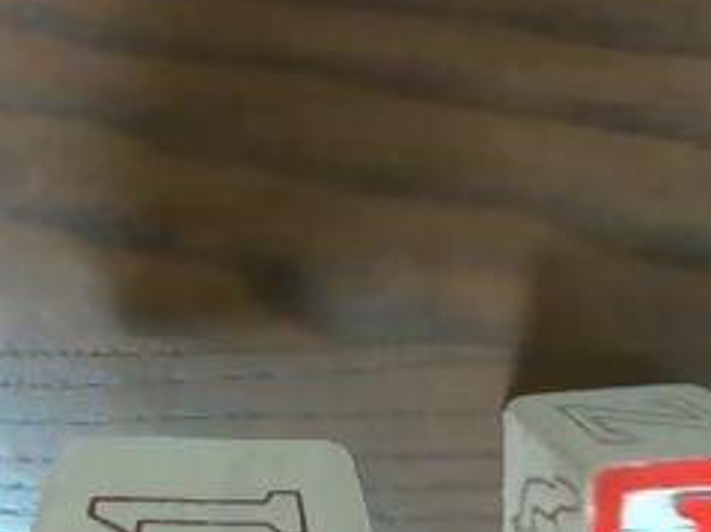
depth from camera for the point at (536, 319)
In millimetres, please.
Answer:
148
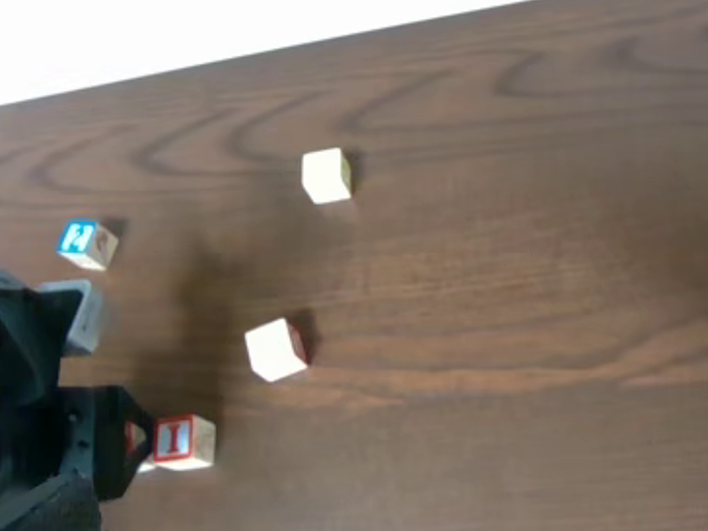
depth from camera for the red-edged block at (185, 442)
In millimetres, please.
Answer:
421
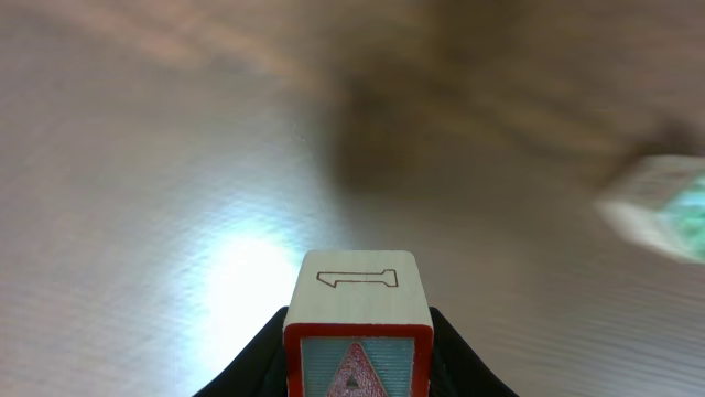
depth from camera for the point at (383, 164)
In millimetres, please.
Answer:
155
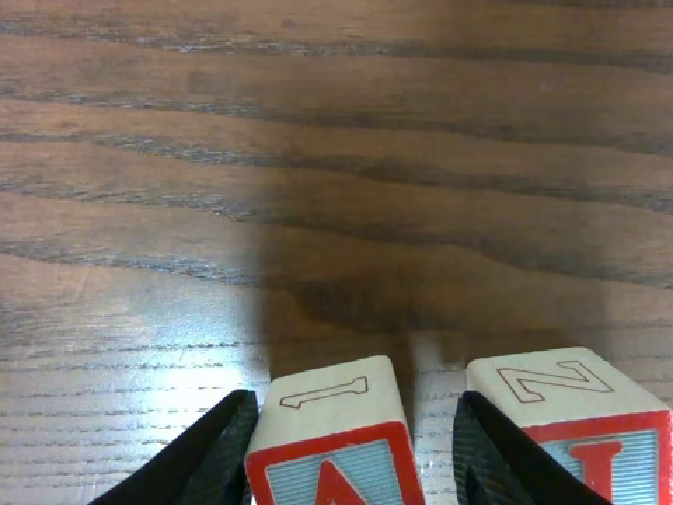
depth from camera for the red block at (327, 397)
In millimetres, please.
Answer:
92
